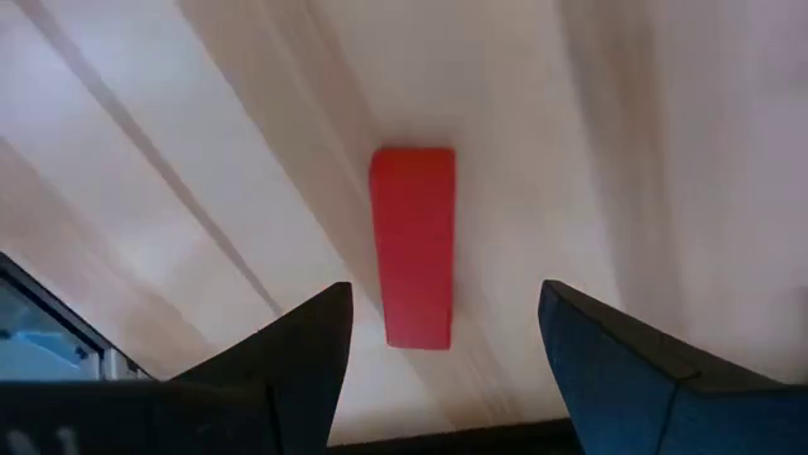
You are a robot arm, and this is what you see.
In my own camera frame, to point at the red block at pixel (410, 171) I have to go up.
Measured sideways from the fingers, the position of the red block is 0.010 m to the left.
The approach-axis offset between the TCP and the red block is 0.019 m.
